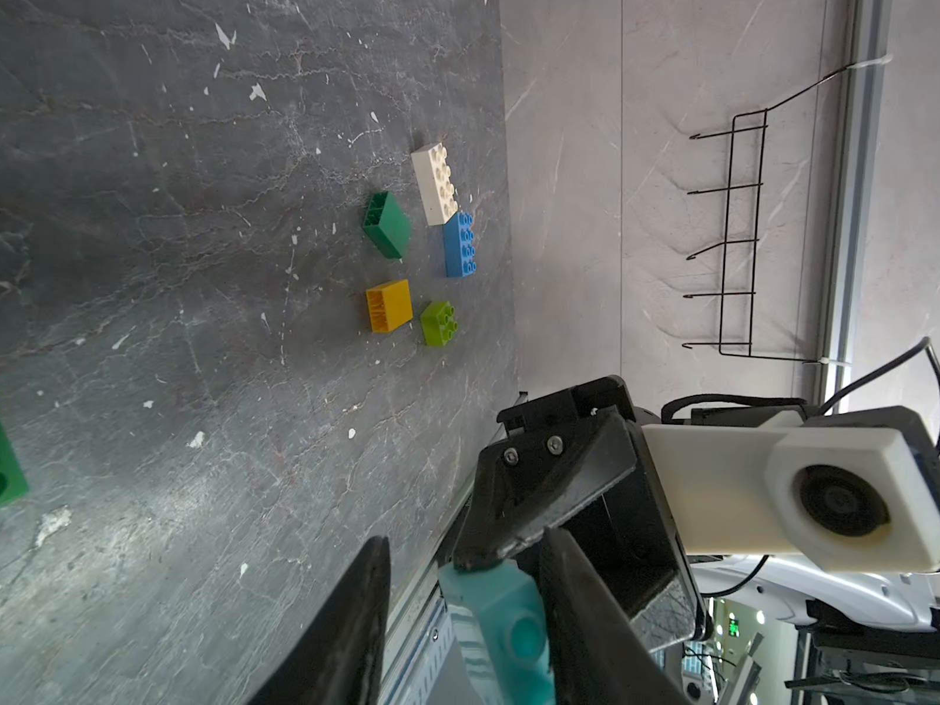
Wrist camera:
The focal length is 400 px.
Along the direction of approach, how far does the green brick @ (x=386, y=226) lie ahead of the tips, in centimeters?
23.7 cm
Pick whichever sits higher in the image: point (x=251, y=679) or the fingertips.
the fingertips
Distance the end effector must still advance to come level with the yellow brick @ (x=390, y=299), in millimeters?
220 mm
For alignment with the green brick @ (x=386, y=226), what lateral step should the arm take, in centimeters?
left by 5.9 cm
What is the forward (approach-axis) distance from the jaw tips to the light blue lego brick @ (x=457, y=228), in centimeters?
35.7 cm
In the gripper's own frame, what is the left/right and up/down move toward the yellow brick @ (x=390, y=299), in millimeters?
left by 57 mm; down by 25 mm
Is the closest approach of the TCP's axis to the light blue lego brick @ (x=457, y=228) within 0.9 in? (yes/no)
yes
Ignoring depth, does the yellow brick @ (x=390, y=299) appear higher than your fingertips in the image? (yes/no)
yes
